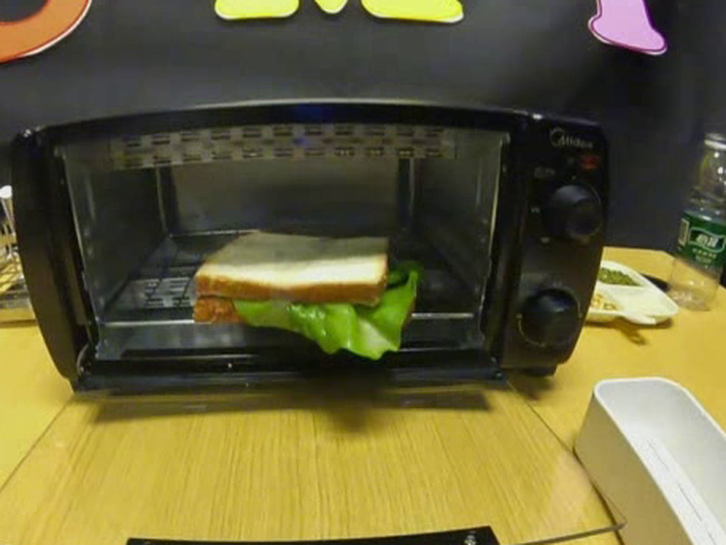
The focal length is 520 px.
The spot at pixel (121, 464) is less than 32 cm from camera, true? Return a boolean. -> true
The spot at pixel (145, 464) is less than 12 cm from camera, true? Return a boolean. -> false
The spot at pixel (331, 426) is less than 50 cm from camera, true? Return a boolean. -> true
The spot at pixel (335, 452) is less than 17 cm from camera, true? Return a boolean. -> false
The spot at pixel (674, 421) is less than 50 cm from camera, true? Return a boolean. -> true
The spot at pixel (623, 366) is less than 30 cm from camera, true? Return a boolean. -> false
